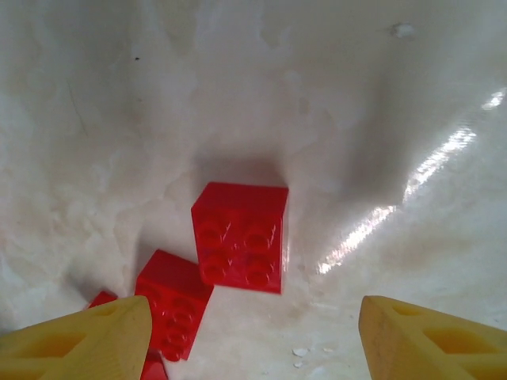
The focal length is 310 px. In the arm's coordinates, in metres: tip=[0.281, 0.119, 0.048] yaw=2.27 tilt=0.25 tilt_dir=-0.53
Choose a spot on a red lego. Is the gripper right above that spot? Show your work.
Red lego: pixel (238, 222)
Where the gripper would land: (267, 269)
Offset right in the picture ≈ -0.010 m
Offset up in the picture ≈ 0.016 m
Picture right, in the arm's axes = (cos(yaw), sin(yaw)) = (cos(2.27), sin(2.27)) = (-0.644, 0.765)
Picture up, in the arm's axes = (-sin(yaw), cos(yaw)) = (-0.765, -0.644)
Move = offset right · picture right + offset up · picture up = -0.010 · (-0.644, 0.765) + 0.016 · (-0.765, -0.644) = (-0.006, -0.018) m
Target = tip + move = (0.281, 0.119) + (-0.006, -0.018) = (0.275, 0.101) m
Length of the move = √((-0.006)² + (-0.018)²) = 0.019 m
Lined up (within 0.02 m)? 0.019 < 0.02, so yes
